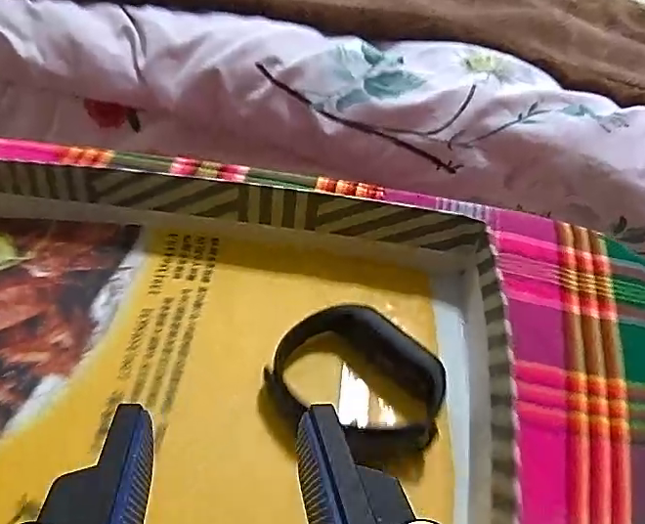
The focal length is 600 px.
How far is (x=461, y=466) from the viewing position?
206 mm

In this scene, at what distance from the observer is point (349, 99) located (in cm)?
49.6

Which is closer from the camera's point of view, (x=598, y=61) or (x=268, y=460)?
(x=268, y=460)

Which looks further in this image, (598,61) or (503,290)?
(598,61)

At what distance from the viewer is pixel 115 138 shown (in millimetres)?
576

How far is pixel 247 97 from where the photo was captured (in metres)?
0.509

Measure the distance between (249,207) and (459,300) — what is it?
9.9 centimetres

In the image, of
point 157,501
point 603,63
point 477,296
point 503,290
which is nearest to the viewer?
point 157,501

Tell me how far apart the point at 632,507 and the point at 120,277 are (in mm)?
234

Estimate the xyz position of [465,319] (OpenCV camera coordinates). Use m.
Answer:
(0.061, 0.024, 0.251)

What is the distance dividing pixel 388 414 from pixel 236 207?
108 millimetres

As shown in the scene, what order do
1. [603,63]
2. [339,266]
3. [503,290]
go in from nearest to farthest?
[503,290] < [339,266] < [603,63]

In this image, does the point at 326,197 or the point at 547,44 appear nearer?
the point at 326,197

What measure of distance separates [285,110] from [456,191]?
0.160 meters

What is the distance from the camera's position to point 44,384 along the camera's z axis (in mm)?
207

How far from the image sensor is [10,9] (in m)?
0.536

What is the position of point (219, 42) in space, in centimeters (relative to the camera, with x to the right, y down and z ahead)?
(-8.8, -19.9, 51.3)

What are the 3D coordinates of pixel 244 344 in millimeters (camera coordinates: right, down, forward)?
(-30, 32, 232)

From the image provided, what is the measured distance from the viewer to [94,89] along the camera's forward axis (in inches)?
21.21

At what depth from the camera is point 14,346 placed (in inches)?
8.55

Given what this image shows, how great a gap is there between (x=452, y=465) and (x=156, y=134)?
0.454 metres

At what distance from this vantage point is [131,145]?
1.900ft

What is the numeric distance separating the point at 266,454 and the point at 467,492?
7.4 cm
